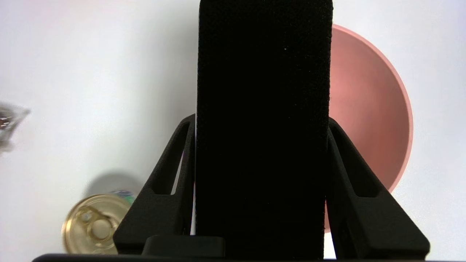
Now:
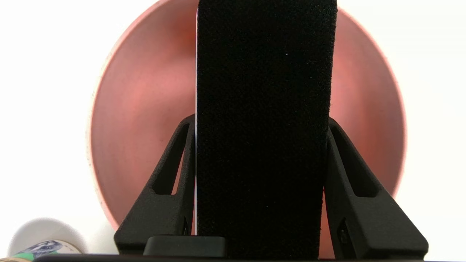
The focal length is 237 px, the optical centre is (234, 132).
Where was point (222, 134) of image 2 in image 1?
moved
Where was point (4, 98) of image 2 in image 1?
[87, 76]
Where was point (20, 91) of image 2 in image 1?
[100, 71]
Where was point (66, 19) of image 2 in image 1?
[142, 17]
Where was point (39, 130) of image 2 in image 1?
[114, 103]
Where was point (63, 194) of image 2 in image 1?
[131, 156]
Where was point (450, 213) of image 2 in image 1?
[432, 187]
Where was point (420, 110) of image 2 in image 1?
[413, 109]
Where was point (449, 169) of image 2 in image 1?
[433, 153]
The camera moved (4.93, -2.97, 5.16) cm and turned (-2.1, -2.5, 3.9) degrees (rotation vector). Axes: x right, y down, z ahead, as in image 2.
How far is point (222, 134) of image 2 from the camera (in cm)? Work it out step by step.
Same point in image 1: it moved, so can't triangulate
Estimated depth ≈ 9.8 cm
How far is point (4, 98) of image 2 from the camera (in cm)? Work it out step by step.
Same point in image 1: (87, 76)
Lens distortion: small
Corrected for the turn = (87, 76) rotated by (2.1, 2.5, -3.9) degrees = (96, 78)
Disparity in x = 96 − 4 = 92 px
Pixels from centre = 96 − 234 = -138 px
Depth = (focal length × move right − pixels from centre × move ahead) ÷ disparity = (237 × 4.93 − (-138) × 5.16) ÷ 92 = (1168.41 − (-712.08)) ÷ 92 = 1880.49 ÷ 92 = 20.4 cm
